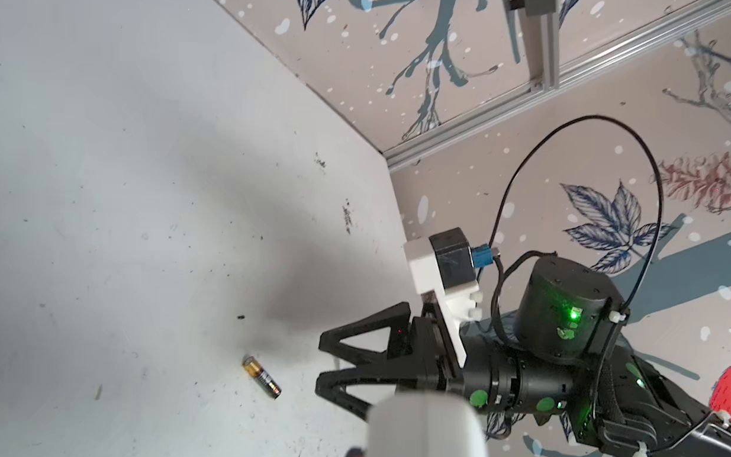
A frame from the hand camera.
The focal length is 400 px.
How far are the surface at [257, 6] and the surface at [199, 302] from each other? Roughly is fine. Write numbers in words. Seventeen inches
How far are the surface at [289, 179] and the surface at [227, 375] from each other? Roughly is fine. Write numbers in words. Ten inches
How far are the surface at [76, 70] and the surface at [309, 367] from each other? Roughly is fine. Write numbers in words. Twelve inches
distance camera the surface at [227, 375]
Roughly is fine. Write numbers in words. Thirteen inches
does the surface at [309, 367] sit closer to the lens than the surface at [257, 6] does Yes
